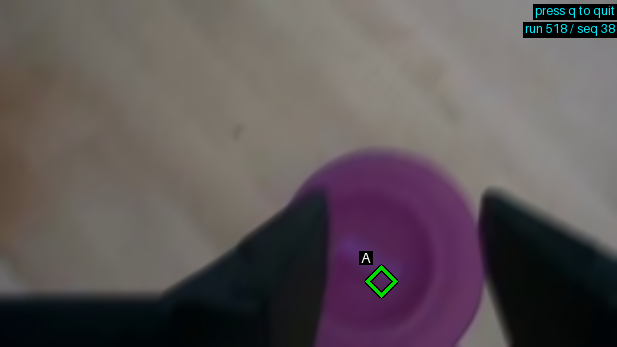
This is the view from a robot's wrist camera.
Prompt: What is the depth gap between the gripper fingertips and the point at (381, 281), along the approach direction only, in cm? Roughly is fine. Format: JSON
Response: {"estimate_cm": 12}

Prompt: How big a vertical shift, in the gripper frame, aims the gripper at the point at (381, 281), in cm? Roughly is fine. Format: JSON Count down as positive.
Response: {"down_cm": 12}

